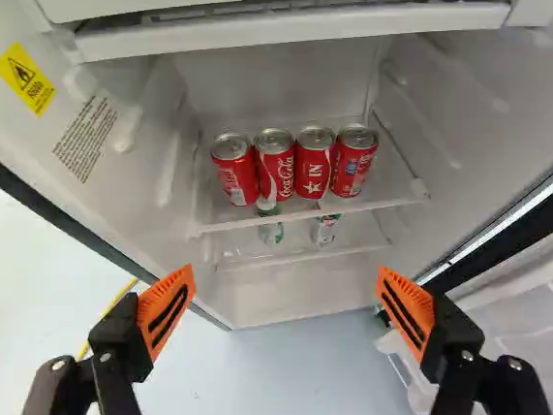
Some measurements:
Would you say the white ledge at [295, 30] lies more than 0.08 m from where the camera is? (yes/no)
Yes.
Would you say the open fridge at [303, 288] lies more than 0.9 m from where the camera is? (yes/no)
No.
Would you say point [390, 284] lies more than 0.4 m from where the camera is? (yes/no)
No.
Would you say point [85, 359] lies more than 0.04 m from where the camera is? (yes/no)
Yes.
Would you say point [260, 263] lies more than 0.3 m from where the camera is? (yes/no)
Yes.
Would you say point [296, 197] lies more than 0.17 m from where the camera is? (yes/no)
Yes.
